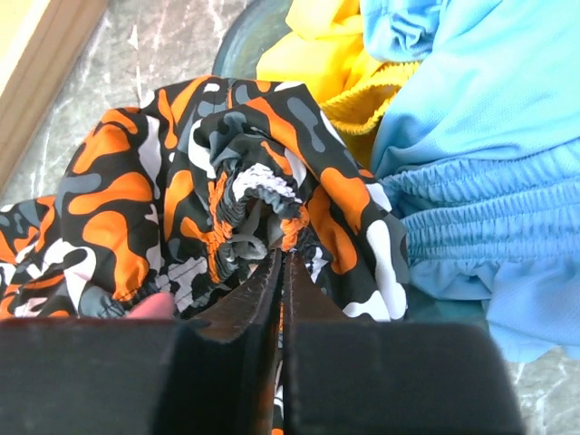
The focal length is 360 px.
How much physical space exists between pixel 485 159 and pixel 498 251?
6.3 centimetres

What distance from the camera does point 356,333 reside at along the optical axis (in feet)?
0.108

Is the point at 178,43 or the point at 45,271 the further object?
the point at 178,43

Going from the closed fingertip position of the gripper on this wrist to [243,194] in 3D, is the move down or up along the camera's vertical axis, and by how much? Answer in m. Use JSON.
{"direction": "up", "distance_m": 0.027}

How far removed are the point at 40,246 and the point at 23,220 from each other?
0.114 m

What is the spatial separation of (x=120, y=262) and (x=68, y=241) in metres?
0.035

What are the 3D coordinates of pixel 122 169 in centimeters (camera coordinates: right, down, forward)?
(-11.1, -3.0, 22.5)

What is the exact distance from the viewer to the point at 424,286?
0.257m

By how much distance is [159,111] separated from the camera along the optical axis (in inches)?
10.02

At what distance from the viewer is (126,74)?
361 mm

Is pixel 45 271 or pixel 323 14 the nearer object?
pixel 323 14

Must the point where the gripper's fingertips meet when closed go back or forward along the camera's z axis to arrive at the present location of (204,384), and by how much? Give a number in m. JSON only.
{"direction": "back", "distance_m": 0.106}

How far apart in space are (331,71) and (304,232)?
0.453ft

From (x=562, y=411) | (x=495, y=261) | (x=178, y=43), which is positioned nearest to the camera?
(x=495, y=261)

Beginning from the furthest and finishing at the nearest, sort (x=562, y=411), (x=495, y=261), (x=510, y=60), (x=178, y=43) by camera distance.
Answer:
(x=178, y=43) → (x=562, y=411) → (x=495, y=261) → (x=510, y=60)

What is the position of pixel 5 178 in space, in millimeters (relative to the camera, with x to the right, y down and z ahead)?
(-326, -42, 394)

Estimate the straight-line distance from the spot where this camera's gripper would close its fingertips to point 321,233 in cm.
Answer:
2.8

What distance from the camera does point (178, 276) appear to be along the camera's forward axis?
0.218 m

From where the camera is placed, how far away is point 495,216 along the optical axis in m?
0.228

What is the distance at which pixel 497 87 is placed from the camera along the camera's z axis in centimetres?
20.1

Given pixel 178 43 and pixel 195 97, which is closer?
pixel 195 97

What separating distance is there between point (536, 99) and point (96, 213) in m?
0.260

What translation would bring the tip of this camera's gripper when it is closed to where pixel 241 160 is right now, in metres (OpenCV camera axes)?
(-0.020, -0.043, 0.010)

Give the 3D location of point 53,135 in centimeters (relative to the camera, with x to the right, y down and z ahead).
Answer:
(-26.6, -8.8, 38.5)

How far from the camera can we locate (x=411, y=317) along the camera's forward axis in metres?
0.245

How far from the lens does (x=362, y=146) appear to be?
0.847 feet
